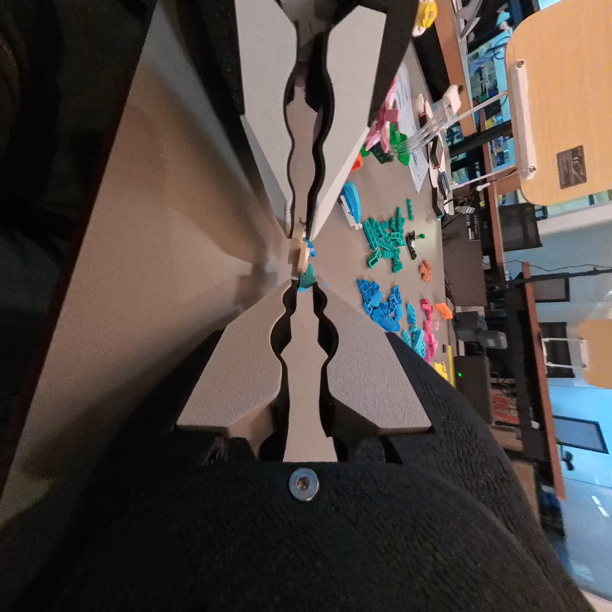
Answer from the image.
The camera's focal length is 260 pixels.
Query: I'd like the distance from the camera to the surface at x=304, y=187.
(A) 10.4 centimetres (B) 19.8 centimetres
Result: (B)
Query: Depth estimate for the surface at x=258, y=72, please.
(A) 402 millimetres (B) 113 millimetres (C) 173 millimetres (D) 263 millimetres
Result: (B)
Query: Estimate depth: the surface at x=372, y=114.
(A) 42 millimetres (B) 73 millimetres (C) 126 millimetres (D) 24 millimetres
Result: (C)
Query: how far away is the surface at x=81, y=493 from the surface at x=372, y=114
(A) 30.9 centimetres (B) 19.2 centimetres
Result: (B)
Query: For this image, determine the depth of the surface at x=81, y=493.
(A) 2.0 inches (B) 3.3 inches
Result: (B)
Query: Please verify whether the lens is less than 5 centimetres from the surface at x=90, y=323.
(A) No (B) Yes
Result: (A)
